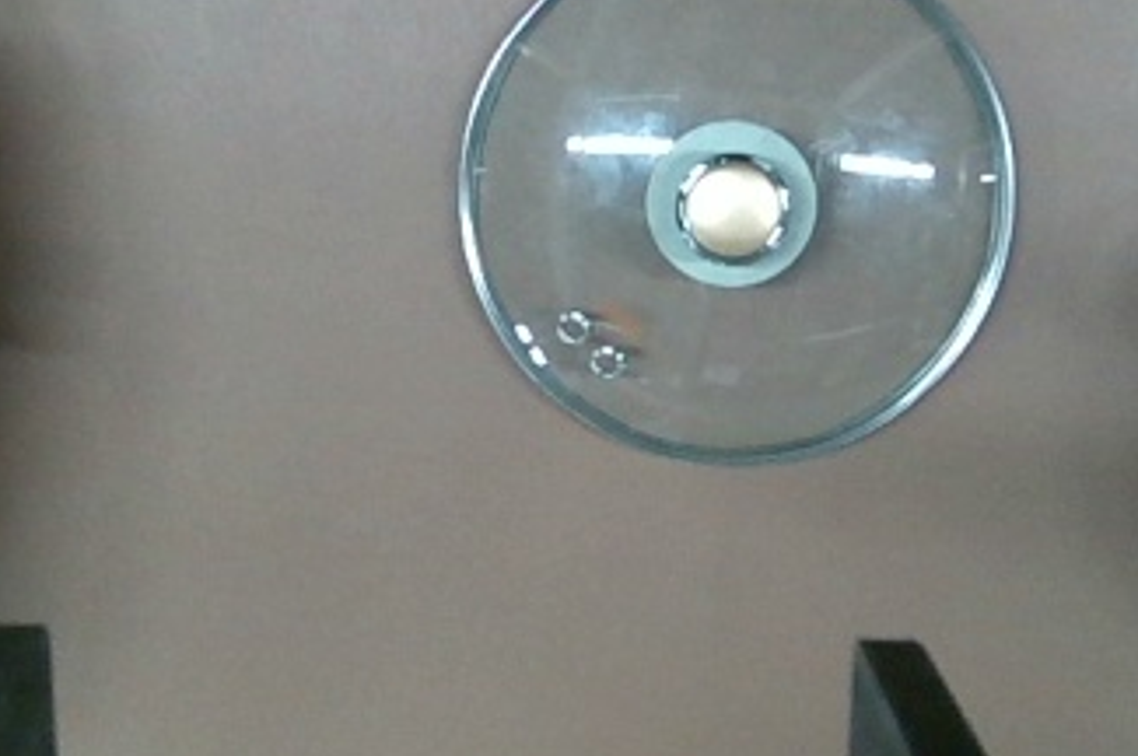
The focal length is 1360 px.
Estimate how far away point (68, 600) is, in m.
0.651
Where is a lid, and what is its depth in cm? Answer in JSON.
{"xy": [733, 169], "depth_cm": 54.3}
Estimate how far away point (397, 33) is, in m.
0.613
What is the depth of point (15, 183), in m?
0.638
